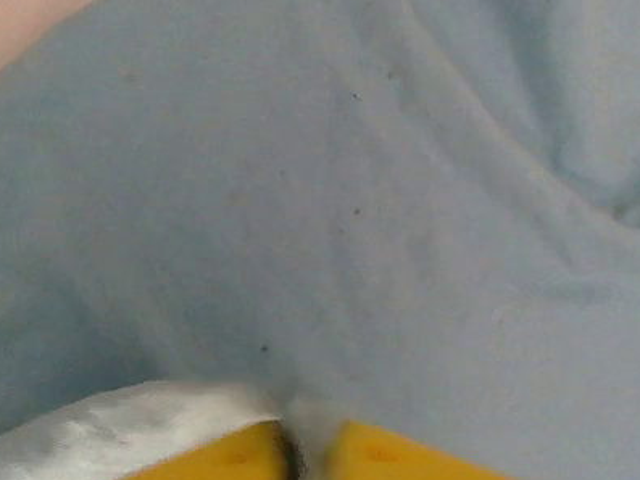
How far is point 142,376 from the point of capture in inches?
8.18

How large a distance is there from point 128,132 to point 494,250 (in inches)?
5.35

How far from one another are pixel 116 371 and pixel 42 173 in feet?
0.222

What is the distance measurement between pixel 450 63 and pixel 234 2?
7.8cm

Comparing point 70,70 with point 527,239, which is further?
point 527,239

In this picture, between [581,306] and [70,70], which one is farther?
[581,306]

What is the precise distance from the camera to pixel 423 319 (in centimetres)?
23.2

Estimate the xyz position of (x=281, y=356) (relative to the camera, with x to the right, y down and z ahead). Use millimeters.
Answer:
(-13, 40, 220)

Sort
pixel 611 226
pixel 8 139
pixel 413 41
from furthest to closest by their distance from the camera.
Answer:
pixel 611 226
pixel 413 41
pixel 8 139

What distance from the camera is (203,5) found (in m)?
0.197

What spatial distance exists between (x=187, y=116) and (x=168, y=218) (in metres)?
0.033

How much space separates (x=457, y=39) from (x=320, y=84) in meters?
0.053

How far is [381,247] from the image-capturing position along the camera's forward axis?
224 millimetres

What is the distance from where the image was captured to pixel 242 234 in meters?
0.210

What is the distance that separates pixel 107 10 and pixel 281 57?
5.6cm

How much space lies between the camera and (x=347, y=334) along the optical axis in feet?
0.738

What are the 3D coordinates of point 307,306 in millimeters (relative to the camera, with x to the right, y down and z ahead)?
(-5, 23, 220)

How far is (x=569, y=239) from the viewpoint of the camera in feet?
0.801

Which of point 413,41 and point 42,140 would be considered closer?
point 42,140

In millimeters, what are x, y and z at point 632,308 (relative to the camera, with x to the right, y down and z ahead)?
(124, 27, 256)

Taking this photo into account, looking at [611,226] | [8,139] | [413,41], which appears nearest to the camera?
[8,139]

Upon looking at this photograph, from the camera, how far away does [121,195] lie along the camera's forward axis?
0.652 feet

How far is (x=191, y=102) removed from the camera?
200 mm
